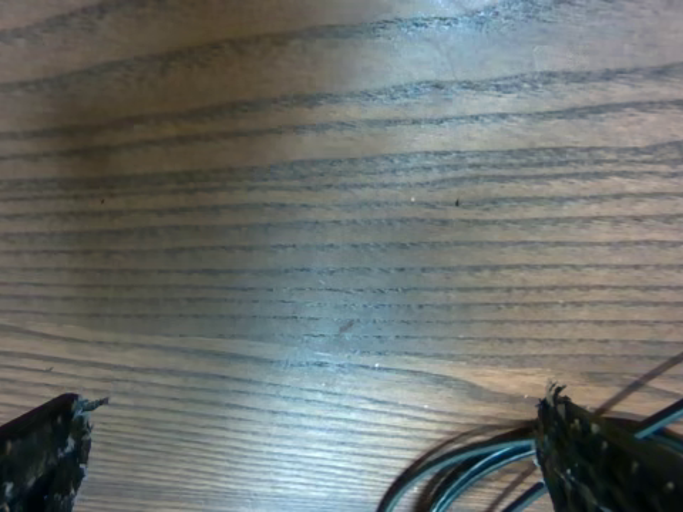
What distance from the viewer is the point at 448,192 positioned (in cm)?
13.1

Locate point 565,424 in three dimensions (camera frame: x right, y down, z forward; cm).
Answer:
(4.1, 3.1, 8.7)

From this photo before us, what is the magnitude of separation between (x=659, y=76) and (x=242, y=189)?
4.39 inches

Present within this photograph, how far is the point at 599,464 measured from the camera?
76 mm

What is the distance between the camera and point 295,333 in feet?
0.488

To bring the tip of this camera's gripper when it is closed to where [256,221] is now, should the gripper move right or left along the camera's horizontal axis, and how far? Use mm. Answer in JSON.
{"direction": "left", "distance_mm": 19}

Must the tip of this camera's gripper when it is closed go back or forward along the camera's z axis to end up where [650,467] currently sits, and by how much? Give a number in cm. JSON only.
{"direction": "back", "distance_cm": 2.7}

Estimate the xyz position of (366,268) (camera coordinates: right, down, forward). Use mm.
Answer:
(7, 4, 140)

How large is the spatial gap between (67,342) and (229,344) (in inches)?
2.10

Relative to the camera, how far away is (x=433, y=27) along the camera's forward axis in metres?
0.112

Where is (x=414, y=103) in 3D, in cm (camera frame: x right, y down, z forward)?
(1.9, -3.9, 12.0)

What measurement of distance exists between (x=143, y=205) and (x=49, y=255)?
3.5 cm

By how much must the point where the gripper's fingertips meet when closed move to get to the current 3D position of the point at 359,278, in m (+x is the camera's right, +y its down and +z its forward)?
(0.011, -0.027, 0.046)

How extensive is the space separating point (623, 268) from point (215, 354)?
131 mm

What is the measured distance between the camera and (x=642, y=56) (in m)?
0.118

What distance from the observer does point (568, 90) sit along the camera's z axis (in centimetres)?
12.0

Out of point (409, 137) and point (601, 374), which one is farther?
point (601, 374)

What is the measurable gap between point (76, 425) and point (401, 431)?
4.50 inches

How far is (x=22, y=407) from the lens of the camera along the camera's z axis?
158mm

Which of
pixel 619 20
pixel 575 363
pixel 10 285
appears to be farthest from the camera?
pixel 575 363

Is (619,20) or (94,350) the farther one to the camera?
(94,350)

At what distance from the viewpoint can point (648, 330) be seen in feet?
0.507

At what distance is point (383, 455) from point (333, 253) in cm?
8.6

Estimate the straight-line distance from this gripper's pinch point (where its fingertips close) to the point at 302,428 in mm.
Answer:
78

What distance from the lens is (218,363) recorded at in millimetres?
153

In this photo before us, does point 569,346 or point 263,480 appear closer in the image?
point 569,346

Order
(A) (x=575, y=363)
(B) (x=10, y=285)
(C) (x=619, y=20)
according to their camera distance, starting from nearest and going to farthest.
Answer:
(C) (x=619, y=20), (B) (x=10, y=285), (A) (x=575, y=363)
